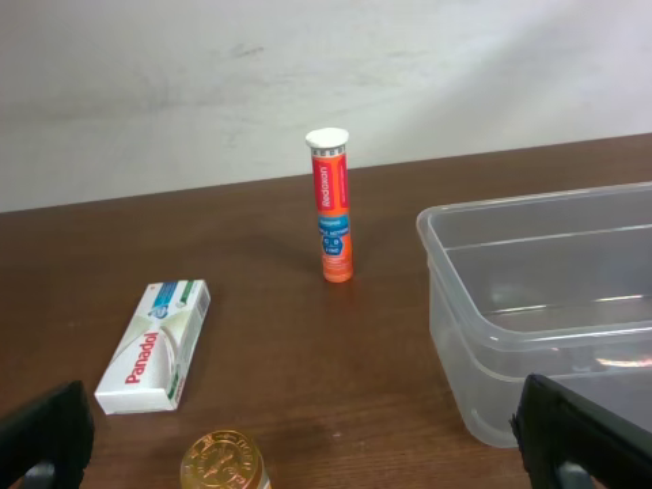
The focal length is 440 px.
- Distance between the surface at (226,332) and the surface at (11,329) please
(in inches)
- 8 inches or so.
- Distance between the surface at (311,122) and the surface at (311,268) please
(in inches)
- 10 inches or so.
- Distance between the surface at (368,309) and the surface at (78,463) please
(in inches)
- 12 inches or so.
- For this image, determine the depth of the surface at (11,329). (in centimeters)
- It's about 39 centimeters away.
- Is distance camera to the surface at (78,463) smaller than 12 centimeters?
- Yes
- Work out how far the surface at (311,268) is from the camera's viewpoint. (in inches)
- The depth is 17 inches.
